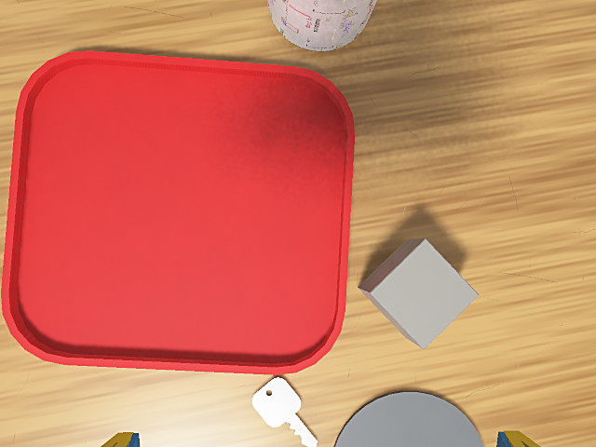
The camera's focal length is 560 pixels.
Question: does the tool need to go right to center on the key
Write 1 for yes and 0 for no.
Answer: 0

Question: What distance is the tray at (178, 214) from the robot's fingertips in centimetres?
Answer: The tray is 22.7 centimetres away.

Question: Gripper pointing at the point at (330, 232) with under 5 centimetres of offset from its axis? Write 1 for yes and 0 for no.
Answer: 1

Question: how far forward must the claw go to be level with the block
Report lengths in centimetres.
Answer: Something like 16.7 centimetres.

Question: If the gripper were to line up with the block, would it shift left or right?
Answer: Pretty sure it's right.

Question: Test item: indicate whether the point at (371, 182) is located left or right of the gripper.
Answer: right

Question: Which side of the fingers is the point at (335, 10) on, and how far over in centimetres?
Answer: That's 1.4 centimetres right.

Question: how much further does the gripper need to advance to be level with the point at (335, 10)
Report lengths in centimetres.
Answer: Roughly 19.5 centimetres.

